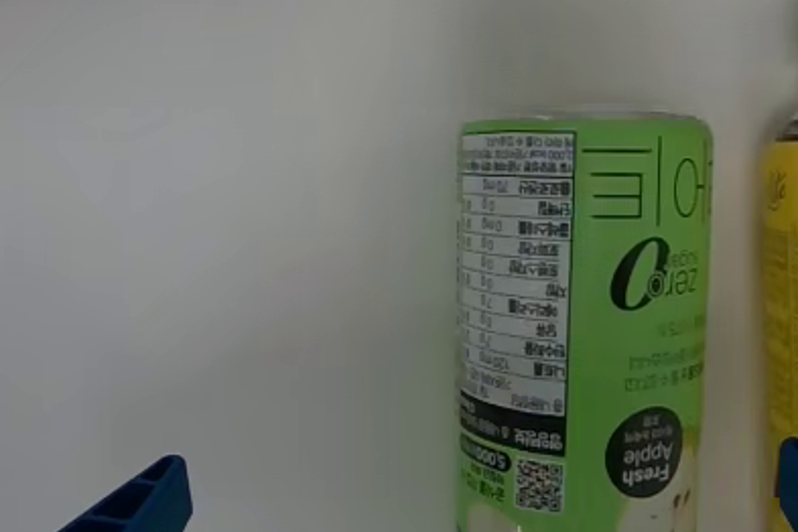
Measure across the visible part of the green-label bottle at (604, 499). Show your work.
Physical size ~ 5.8 cm
Endpoints: (457, 498), (695, 500)
Size in pixels = sqrt((695 - 457)**2 + (500 - 498)**2) = 238 px
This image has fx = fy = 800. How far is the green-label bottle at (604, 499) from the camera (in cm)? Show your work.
Distance = focal length * physical size / size in pixels = 800 * 5.8 / 238 = 19.5 cm
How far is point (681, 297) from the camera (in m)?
0.182
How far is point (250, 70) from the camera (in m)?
0.210
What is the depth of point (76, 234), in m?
0.204
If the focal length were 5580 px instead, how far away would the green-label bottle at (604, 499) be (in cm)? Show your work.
Distance = focal length * physical size / size in pixels = 5580 * 5.8 / 238 = 136.0 cm
